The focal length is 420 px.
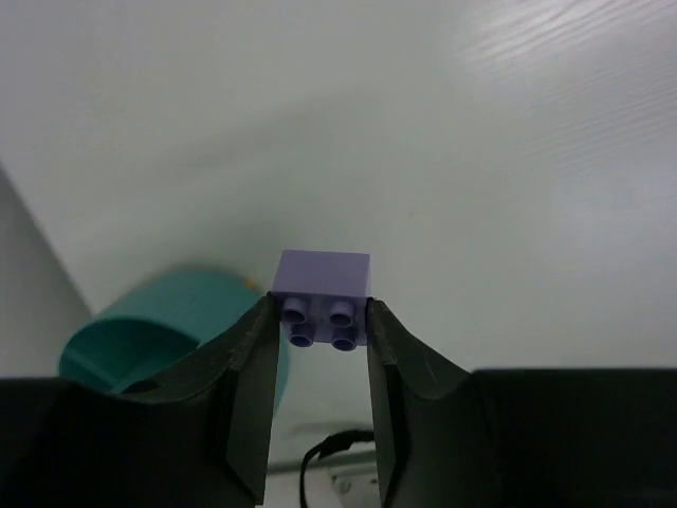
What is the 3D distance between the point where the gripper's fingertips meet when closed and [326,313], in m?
0.006

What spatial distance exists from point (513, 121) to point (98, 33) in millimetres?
281

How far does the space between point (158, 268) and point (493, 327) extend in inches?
10.82

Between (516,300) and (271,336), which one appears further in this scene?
(516,300)

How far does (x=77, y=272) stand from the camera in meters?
0.363

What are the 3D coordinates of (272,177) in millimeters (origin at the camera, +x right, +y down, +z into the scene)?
(-50, -55, 298)

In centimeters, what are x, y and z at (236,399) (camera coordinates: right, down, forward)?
(-2.1, 2.9, 8.4)

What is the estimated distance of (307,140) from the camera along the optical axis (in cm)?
28.3

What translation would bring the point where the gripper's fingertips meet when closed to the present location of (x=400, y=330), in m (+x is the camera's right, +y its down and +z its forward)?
(0.022, 0.001, -0.041)

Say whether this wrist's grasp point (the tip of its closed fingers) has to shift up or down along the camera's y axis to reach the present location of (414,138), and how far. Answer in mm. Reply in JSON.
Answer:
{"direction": "up", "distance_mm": 94}

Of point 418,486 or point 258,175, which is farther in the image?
point 258,175

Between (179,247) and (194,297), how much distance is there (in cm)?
8.4

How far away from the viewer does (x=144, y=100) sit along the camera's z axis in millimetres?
291

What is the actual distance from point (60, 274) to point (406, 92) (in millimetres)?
404

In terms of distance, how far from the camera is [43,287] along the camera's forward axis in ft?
1.381

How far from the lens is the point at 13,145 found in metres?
0.322

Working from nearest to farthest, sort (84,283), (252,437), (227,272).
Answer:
(252,437) → (227,272) → (84,283)

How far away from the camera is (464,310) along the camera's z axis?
0.312 metres

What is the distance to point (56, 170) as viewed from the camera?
32.6cm

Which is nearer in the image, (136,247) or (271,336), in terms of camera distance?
(271,336)

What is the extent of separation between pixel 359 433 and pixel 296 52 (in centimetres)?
30.9

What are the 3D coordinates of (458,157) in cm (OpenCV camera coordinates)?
(7.6, -6.4, 27.0)

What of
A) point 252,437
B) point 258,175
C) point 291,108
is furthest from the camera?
point 258,175

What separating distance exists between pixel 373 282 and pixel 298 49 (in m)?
0.169

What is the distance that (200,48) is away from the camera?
10.68 inches

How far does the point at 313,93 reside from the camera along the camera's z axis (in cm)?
27.0

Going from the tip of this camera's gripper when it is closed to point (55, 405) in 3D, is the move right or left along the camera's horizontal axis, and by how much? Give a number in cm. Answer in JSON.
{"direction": "left", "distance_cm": 1.9}
